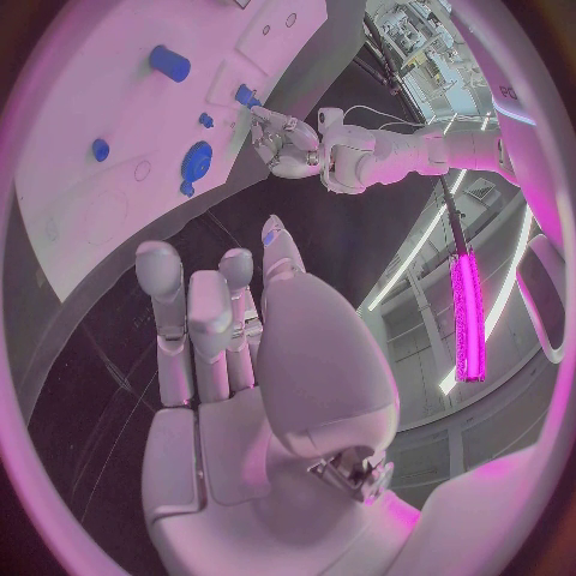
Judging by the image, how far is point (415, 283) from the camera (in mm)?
2087

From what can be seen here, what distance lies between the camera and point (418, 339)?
2.119 metres

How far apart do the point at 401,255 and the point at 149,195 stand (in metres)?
3.714

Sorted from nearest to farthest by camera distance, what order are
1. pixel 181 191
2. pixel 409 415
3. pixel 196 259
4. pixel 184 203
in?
pixel 181 191 < pixel 184 203 < pixel 196 259 < pixel 409 415

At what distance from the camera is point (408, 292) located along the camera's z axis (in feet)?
7.391

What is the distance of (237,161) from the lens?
349 millimetres

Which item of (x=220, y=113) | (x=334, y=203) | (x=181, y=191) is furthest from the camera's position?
(x=334, y=203)

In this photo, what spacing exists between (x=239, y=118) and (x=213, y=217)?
0.678m

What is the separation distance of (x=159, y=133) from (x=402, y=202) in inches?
57.99

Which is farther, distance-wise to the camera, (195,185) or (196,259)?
(196,259)

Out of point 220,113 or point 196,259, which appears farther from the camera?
point 196,259

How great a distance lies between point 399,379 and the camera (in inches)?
82.29

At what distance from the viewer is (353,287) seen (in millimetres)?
1267

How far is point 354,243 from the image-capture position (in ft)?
3.747

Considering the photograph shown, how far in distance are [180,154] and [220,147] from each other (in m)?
0.100

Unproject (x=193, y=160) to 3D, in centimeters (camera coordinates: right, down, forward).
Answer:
(-13.2, -15.2, 19.1)

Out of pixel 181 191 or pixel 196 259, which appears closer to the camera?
pixel 181 191

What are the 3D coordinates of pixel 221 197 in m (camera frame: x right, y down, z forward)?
(-0.177, -0.209, 0.420)

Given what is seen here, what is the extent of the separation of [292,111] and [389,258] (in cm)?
116.8

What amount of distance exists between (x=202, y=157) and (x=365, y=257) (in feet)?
4.082

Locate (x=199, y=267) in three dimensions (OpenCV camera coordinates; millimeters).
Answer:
(-424, -84, 761)

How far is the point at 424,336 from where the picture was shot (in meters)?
2.051

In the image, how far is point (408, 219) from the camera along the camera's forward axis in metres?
1.057
